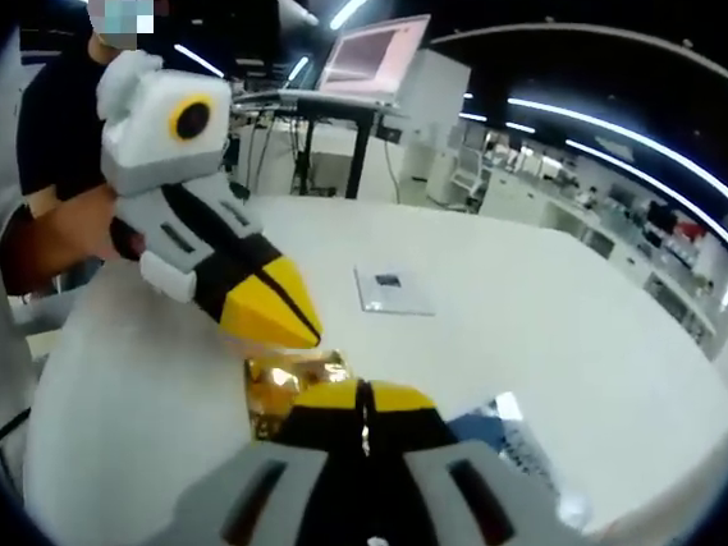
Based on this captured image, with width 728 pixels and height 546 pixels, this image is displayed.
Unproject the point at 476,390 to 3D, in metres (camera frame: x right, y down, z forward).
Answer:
(0.077, 0.082, 0.161)

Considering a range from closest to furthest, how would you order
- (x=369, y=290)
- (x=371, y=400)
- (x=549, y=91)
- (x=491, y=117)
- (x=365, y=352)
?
(x=371, y=400), (x=365, y=352), (x=369, y=290), (x=549, y=91), (x=491, y=117)

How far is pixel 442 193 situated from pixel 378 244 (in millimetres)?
3561

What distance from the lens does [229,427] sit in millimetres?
110

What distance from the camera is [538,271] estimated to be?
36.9 cm

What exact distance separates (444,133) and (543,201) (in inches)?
108.15

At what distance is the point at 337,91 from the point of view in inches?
22.67

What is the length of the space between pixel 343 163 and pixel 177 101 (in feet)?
6.164

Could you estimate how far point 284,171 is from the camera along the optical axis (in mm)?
1609

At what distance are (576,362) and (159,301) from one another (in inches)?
15.08

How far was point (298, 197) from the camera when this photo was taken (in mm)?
414

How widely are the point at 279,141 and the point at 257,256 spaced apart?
165.2cm

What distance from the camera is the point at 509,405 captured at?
147 mm

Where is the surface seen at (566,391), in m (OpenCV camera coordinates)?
(0.173, 0.104, 0.166)

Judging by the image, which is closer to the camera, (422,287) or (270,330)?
(270,330)

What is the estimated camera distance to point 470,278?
29.8 cm

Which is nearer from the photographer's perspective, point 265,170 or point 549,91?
point 265,170

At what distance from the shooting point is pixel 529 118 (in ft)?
13.251

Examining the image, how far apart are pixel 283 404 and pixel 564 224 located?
3028 mm

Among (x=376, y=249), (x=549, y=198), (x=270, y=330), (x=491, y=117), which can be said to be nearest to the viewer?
(x=270, y=330)

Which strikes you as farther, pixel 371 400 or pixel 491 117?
pixel 491 117

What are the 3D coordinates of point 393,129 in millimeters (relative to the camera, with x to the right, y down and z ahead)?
(511, -2487, 4196)

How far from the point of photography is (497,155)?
452.4cm
